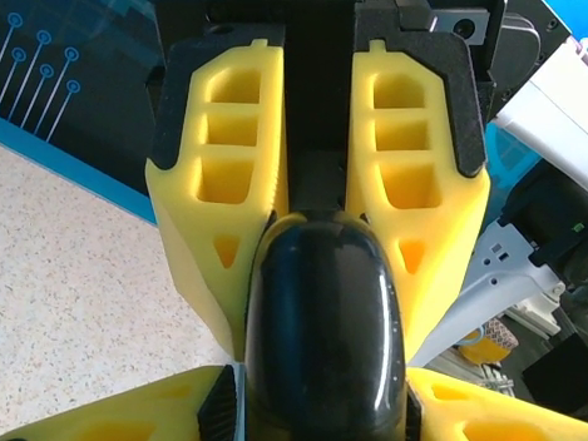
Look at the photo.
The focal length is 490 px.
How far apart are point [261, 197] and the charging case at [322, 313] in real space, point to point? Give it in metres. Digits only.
0.034
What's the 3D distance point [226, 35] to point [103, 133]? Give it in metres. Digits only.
0.631
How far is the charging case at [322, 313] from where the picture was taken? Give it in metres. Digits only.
0.063
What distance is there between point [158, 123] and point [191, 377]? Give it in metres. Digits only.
0.051
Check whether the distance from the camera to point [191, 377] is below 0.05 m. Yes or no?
no
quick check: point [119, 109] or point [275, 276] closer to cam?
point [275, 276]
